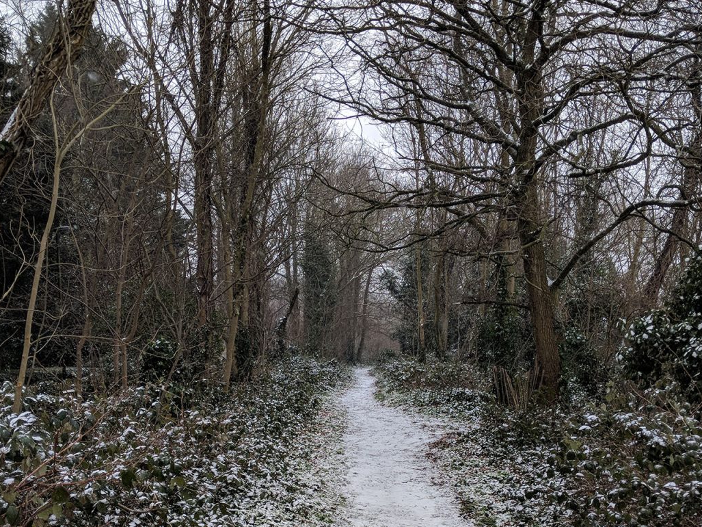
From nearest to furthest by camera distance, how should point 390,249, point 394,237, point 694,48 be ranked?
point 694,48
point 390,249
point 394,237

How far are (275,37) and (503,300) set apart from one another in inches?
313

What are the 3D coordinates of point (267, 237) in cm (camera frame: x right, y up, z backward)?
(-163, 51, -1070)

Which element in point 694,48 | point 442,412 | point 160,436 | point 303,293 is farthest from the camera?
point 303,293

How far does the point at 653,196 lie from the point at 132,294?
1034 centimetres

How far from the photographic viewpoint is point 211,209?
10412 millimetres

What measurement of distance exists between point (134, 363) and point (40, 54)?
5.55m

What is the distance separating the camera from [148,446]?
4.74 m

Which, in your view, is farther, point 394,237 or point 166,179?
point 394,237

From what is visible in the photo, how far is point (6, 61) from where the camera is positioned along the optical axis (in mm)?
12577

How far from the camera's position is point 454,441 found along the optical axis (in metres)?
9.38

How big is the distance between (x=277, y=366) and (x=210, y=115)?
11.1 m

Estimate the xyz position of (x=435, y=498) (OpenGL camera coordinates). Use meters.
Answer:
(1.02, -2.83, -6.59)

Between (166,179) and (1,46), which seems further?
(1,46)

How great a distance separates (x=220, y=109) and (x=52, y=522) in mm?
7556

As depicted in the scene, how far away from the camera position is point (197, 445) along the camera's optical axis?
581cm

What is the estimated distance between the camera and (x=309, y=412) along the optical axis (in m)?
11.8

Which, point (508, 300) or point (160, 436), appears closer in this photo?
point (160, 436)

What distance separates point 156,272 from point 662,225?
9064 mm

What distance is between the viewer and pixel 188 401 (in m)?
8.23

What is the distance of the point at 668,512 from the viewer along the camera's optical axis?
13.6ft

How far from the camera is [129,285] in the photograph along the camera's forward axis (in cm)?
1098

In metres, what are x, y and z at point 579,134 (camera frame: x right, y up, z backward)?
(3.06, 1.73, -7.31)
